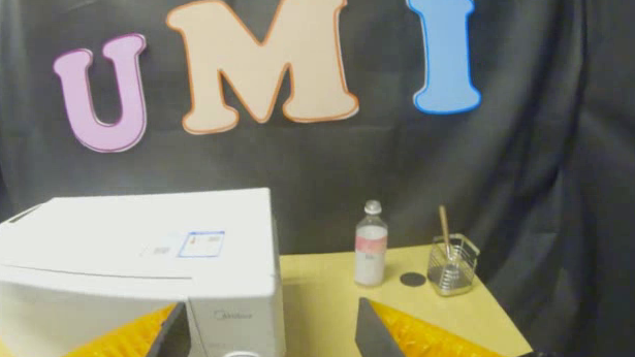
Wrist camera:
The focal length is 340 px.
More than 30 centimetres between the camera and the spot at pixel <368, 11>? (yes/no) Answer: Yes
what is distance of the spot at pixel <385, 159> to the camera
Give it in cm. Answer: About 67.9 centimetres
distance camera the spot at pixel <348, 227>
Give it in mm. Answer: About 730 millimetres
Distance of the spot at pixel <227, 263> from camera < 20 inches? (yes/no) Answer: Yes
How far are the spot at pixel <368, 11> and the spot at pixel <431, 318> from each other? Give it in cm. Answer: About 65.5 centimetres
